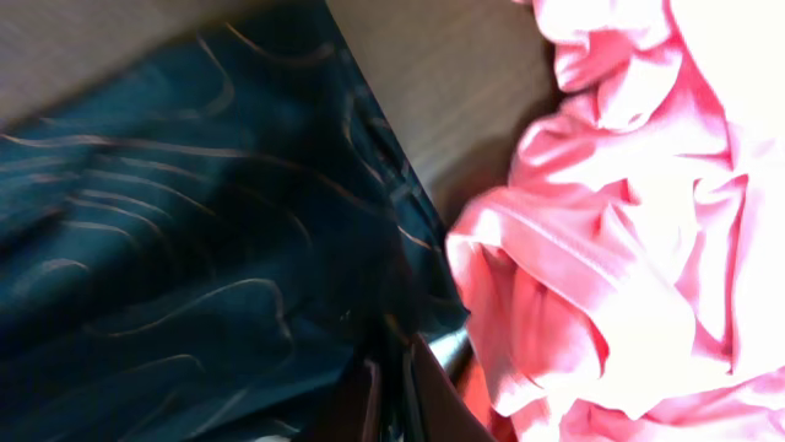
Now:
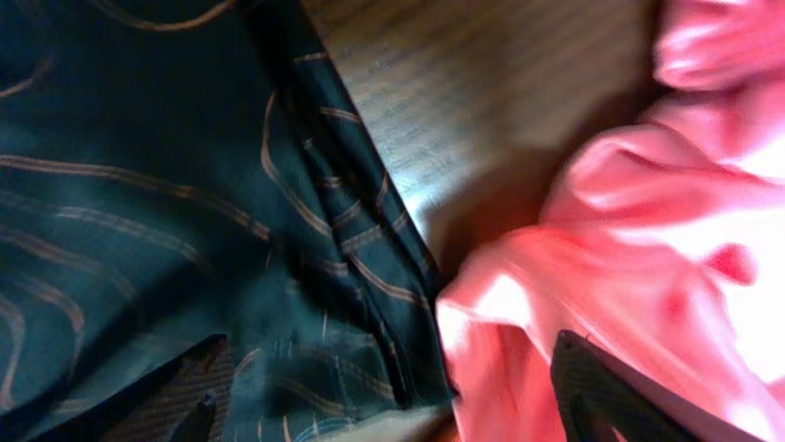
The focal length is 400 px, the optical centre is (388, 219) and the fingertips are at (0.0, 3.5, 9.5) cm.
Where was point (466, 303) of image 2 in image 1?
[466, 233]
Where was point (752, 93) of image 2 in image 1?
[602, 87]
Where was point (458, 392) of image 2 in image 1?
[469, 306]
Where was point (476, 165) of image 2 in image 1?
[461, 150]
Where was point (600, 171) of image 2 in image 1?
[534, 144]
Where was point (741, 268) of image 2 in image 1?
[631, 194]
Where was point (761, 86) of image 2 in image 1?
[605, 81]
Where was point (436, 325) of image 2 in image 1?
[445, 261]
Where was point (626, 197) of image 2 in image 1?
[550, 156]
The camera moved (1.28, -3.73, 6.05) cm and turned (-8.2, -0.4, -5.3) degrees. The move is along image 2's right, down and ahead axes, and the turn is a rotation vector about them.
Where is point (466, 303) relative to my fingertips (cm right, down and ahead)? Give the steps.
In image 1: (466, 233)
Lens distortion: small
With the camera's turn undone = (466, 233) rotated by (8.2, 0.4, 5.3) degrees = (470, 183)
Parallax in y = 183 − 303 = -120 px
Pixels from centre = 183 − 219 = -36 px
Depth = (focal length × move down − pixels from centre × move ahead) ÷ parallax = (400 × (-3.73) − (-36) × 6.05) ÷ (-120) = (-1492 − (-217.8)) ÷ (-120) = -1274.2 ÷ (-120) = 10.6 cm
Right of the camera = (x − centre x) × depth ÷ focal length = (466 − 388) × 10.6 ÷ 400 = 2.1 cm
Down from the camera = (y − centre y) × depth ÷ focal length = (303 − 219) × 10.6 ÷ 400 = 2.2 cm
From the fingertips = (right, down, depth) − fingertips = (2.1, 2.2, 10.6) − (0.0, 3.5, 9.5) = (2.1, -1.3, 1.1) cm
Between the fingers? no
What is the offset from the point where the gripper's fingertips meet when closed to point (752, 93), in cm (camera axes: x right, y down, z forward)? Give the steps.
In image 1: (602, 87)
Lens distortion: small
With the camera's turn undone = (602, 87) rotated by (8.2, 0.4, 5.3) degrees = (633, 42)
Parallax in x = 633 − 752 = -119 px
Pixels from centre = 633 − 388 = 245 px
Depth = (focal length × move right − pixels from centre × move ahead) ÷ parallax = (400 × 1.28 − 245 × 6.05) ÷ (-119) = (512 − 1482.25) ÷ (-119) = -970.25 ÷ (-119) = 8.2 cm
Right of the camera = (x − centre x) × depth ÷ focal length = (752 − 388) × 8.2 ÷ 400 = 7.5 cm
Down from the camera = (y − centre y) × depth ÷ focal length = (93 − 219) × 8.2 ÷ 400 = -2.6 cm
From the fingertips = (right, down, depth) − fingertips = (7.5, -2.6, 8.2) − (0.0, 3.5, 9.5) = (7.5, -6.1, -1.3) cm
Between the fingers? no
